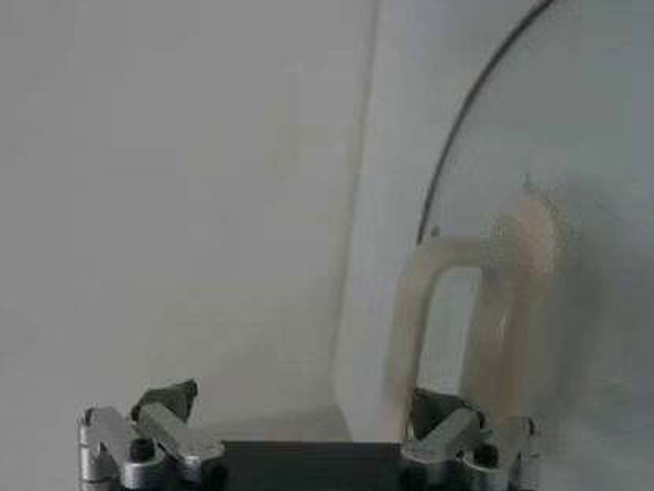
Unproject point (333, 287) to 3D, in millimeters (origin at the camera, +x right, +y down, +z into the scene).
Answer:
(5, 41, 513)

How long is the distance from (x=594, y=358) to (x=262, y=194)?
0.338 meters

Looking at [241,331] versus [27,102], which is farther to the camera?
[241,331]

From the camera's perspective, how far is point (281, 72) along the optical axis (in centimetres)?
44.6

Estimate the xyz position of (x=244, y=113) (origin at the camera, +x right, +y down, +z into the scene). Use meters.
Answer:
(-0.072, -0.114, 0.450)

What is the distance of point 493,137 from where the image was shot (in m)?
0.252

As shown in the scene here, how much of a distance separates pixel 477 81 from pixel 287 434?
1.385 feet

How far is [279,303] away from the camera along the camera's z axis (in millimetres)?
508

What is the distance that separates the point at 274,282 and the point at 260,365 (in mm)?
91

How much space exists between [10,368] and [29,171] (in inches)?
7.75

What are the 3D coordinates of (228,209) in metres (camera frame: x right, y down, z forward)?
(-0.090, -0.032, 0.472)

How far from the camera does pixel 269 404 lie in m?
0.540

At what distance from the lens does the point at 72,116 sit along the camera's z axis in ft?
1.389

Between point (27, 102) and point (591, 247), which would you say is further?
point (27, 102)

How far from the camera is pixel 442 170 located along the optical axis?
302 mm

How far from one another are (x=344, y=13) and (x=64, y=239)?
12.35 inches

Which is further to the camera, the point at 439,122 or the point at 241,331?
the point at 241,331

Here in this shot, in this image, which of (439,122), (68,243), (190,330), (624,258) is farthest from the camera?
(190,330)

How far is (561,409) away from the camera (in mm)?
198

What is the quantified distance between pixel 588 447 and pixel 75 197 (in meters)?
0.421

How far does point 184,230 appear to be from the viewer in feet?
1.544

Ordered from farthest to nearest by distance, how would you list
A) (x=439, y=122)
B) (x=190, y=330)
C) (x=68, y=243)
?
(x=190, y=330), (x=68, y=243), (x=439, y=122)

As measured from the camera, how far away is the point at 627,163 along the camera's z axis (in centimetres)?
17.5
